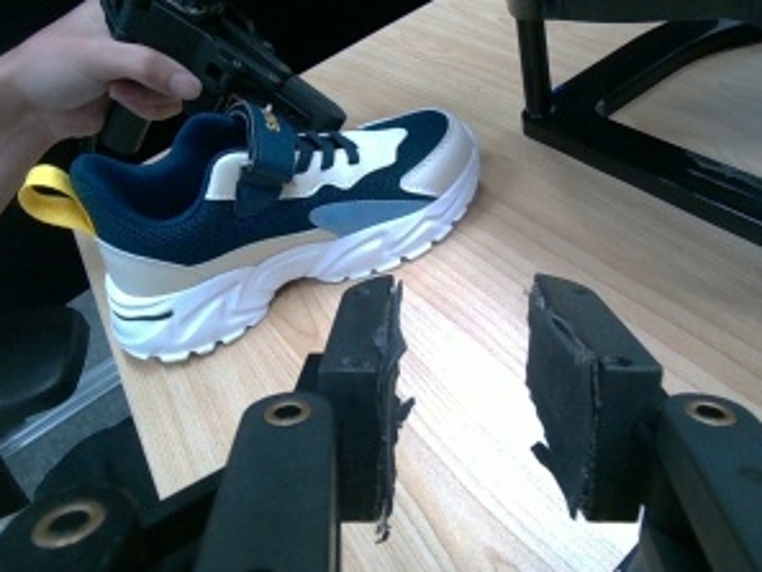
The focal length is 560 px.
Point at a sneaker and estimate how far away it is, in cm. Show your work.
Pixel: (265, 206)
Opposite edges: (105, 266), (475, 142)
Size in the image = sqrt((475 - 105)^2 + (266 - 142)^2) = 390 px
Real size: about 20.3 cm
Distance = focal length * real size / size in the image = 560 * 20.3 / 390 = 29.1 cm
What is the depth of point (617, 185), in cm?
30.6
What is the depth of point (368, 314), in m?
0.092
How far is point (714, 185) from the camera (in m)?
0.271
